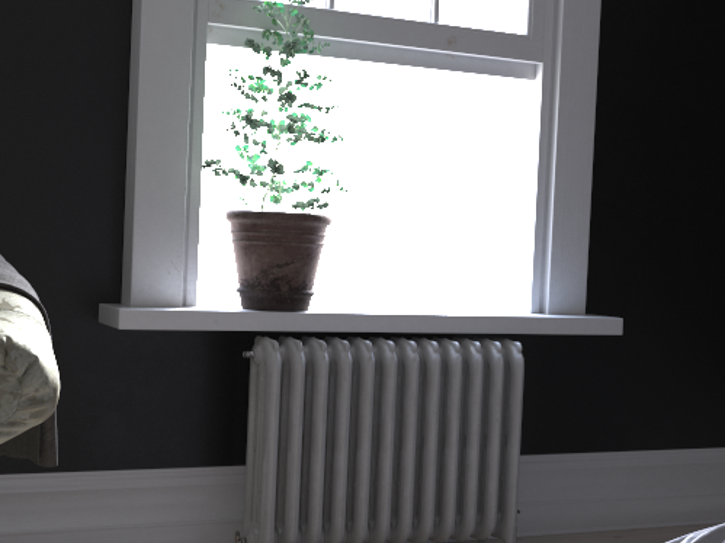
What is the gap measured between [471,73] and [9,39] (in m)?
1.72

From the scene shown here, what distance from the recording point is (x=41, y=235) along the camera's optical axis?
4406 mm

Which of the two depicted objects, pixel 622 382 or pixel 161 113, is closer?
pixel 161 113

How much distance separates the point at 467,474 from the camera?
15.4ft

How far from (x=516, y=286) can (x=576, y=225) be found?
406mm

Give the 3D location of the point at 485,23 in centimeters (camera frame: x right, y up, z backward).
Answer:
(48, 96, -497)

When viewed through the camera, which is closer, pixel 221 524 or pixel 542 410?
pixel 221 524

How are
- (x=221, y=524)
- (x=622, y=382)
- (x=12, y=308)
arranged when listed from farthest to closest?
(x=622, y=382), (x=221, y=524), (x=12, y=308)

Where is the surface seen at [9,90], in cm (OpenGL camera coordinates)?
(-117, 60, -435)

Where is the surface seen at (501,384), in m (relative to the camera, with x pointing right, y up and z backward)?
(0.51, -0.41, -4.71)

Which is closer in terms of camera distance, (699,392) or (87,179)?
(87,179)

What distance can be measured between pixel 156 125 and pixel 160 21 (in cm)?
35

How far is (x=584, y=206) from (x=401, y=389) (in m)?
1.12

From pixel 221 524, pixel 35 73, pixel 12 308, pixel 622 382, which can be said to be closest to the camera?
pixel 12 308

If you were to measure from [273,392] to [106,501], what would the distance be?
0.73 m

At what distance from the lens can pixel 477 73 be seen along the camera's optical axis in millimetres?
4996

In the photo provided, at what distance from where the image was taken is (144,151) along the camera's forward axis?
4.40 m

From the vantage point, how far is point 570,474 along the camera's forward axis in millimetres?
5287

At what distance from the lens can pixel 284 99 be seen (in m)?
4.36

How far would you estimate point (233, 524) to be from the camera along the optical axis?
4.69 m

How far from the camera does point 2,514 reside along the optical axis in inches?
172

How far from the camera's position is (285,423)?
14.7 ft

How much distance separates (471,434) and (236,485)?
0.88m
